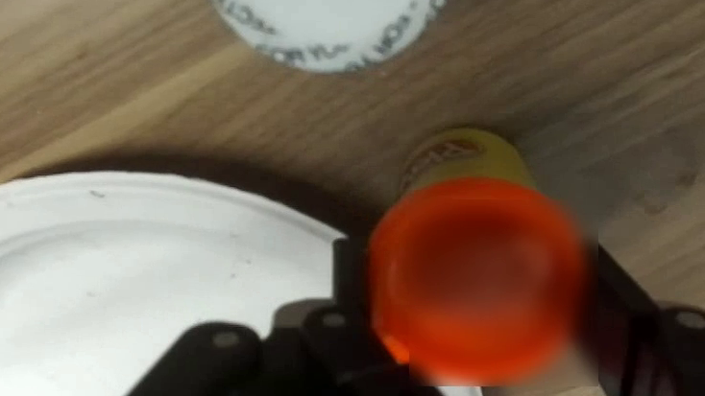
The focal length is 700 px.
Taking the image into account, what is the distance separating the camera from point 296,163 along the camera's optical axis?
0.691 ft

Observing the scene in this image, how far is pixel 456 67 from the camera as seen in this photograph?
0.638 feet

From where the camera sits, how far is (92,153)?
21.3 cm

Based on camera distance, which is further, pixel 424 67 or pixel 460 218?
pixel 424 67

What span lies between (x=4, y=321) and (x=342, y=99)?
0.459 ft

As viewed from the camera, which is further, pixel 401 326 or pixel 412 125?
pixel 412 125

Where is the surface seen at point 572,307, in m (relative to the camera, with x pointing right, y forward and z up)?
(0.048, 0.155, -0.024)

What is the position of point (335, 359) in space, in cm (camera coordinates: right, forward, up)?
(-0.3, 11.3, -2.6)

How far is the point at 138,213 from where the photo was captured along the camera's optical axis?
19.5 cm

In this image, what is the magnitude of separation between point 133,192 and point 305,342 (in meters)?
0.091

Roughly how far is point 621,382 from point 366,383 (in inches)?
2.48

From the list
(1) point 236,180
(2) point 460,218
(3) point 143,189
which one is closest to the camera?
(2) point 460,218

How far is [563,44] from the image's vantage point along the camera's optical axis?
0.622 ft

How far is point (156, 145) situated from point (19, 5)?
0.174ft

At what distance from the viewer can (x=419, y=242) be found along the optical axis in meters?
0.148

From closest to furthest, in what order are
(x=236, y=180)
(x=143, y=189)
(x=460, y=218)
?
(x=460, y=218) → (x=143, y=189) → (x=236, y=180)

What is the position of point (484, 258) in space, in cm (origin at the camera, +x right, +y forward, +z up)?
(2.8, 14.9, -1.3)

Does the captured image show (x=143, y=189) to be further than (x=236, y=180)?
No

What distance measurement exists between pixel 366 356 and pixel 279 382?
0.015 metres

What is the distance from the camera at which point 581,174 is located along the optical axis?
20.8 centimetres

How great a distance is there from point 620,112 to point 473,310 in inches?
3.28

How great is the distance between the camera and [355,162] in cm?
20.9

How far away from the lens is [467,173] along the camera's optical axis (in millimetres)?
155
